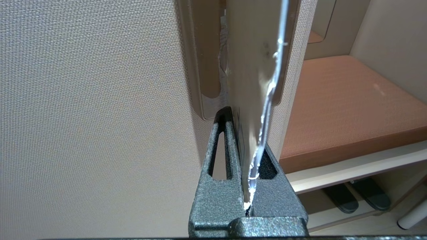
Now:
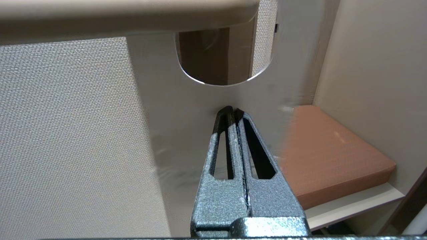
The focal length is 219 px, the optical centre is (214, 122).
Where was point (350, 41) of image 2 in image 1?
out of view
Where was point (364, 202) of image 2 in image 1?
[400, 158]
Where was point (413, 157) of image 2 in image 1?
out of view
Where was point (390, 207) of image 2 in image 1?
[426, 165]
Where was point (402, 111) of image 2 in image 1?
out of view
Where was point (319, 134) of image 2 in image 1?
[356, 87]
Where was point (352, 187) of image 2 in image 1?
[388, 142]
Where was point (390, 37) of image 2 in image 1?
out of view
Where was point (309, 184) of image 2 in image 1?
[341, 137]
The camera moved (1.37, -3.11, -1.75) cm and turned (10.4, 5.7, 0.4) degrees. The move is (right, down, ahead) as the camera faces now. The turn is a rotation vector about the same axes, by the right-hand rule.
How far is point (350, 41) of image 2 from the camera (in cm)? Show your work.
Same point in image 1: out of view, so can't triangulate
Depth by eye ≈ 79.1 cm
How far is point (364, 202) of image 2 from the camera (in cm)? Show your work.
Same point in image 1: (400, 158)
Lens distortion: small
Without the rotation = (400, 158) rotated by (-10.4, -5.7, -0.4) degrees = (373, 195)
Disparity in x = 373 − 364 = 9 px, too small to triangulate
Depth by eye ≈ 68.1 cm
